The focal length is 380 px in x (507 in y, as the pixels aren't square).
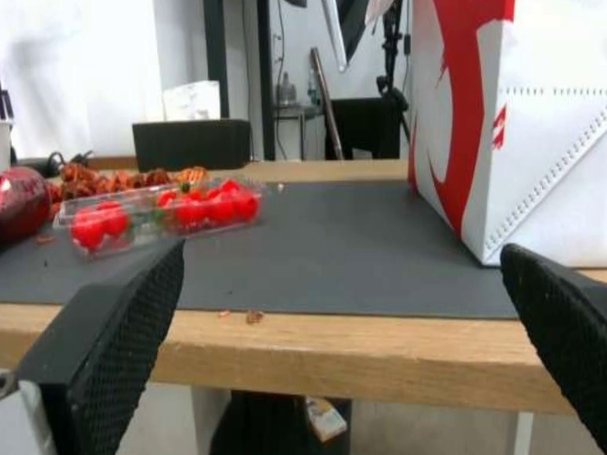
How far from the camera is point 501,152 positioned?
0.267m

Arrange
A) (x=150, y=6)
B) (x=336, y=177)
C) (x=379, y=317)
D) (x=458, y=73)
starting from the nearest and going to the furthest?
1. (x=379, y=317)
2. (x=458, y=73)
3. (x=336, y=177)
4. (x=150, y=6)

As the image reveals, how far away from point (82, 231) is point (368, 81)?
269.9 centimetres

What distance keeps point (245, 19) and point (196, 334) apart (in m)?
1.166

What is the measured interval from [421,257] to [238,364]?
0.554 ft

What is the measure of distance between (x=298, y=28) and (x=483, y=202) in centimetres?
276.2

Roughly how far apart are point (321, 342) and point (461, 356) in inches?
2.93

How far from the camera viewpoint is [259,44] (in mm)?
1429

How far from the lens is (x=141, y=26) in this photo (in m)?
0.874

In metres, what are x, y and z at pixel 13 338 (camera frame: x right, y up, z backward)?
(-0.190, -0.055, -0.249)

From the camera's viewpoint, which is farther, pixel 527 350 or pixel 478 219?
pixel 478 219

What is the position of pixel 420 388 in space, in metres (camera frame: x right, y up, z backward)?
(0.062, -0.065, -0.200)

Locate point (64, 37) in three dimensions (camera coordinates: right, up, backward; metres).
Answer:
(-0.569, 0.340, -0.911)

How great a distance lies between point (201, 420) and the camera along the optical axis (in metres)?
1.139

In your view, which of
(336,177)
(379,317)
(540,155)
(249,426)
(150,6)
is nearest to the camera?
(379,317)

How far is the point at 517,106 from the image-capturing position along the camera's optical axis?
261mm

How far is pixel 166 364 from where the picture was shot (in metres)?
0.229

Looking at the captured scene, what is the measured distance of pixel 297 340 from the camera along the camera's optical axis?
0.219 meters

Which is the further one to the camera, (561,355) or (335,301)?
(335,301)

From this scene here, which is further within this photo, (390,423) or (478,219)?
(390,423)

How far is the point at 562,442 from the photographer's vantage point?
1.232 metres

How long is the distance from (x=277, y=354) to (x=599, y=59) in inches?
10.31

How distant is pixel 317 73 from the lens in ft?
8.992
